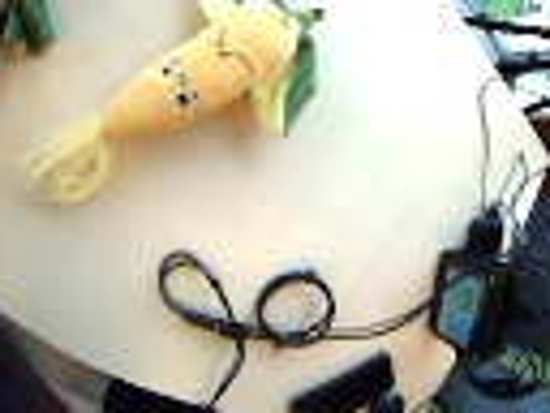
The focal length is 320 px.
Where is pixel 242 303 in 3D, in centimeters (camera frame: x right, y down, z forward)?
(-3.6, 10.2, 35.4)

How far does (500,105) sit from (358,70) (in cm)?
29.3

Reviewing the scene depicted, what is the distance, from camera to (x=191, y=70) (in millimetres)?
243

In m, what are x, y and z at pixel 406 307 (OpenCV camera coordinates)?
(0.173, 0.149, 0.434)

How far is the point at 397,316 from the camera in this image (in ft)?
1.420

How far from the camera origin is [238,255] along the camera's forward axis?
34.1cm

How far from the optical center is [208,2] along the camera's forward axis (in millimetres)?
257

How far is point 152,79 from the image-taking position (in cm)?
24.2

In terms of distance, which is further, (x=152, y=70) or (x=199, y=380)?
(x=199, y=380)

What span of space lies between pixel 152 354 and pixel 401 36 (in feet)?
1.511

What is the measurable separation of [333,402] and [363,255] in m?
0.213

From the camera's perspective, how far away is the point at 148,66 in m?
0.268

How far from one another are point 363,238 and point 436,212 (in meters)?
0.124

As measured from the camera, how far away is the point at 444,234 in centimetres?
43.2

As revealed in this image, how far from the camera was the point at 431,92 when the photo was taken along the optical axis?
0.374 meters

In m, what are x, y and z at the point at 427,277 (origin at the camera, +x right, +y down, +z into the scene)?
(0.209, 0.111, 0.436)

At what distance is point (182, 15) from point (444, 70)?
339 mm

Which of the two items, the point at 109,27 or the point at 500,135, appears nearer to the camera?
the point at 109,27

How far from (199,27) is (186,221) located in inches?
6.95

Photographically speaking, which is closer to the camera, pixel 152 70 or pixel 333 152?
pixel 152 70

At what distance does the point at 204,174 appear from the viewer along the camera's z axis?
1.020ft
